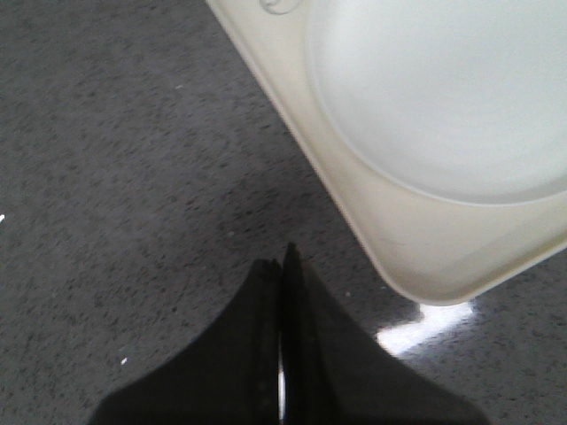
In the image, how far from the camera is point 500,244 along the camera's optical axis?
0.240m

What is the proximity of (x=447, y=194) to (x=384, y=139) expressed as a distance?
0.048 m

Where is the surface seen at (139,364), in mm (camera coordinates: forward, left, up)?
(260, 86, -102)

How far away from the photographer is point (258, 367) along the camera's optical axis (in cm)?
6.7

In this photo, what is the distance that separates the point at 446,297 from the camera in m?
0.237

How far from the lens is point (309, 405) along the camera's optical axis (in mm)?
68

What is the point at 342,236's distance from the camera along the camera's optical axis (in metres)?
0.255

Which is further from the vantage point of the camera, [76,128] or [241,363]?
[76,128]

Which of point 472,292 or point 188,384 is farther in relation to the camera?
point 472,292

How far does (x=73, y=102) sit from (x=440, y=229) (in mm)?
247

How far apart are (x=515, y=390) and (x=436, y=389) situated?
8.28 inches

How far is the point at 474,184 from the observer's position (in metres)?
0.239

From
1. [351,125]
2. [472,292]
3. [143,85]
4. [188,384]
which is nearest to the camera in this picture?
[188,384]

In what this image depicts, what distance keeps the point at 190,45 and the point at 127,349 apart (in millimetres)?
195

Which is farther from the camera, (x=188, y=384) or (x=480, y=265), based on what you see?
(x=480, y=265)

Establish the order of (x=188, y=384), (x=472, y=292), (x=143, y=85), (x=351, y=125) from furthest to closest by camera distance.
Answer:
(x=143, y=85)
(x=351, y=125)
(x=472, y=292)
(x=188, y=384)

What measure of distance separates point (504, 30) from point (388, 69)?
0.069m

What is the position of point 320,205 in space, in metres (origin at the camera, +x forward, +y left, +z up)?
(0.259, -0.022, -0.008)

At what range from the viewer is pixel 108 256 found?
0.895ft

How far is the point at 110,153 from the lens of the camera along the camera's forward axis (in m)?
0.283

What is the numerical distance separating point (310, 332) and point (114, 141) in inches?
9.52

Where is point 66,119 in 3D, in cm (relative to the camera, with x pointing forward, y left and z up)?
(29.1, 14.5, 4.9)

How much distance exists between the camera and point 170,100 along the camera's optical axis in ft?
0.929
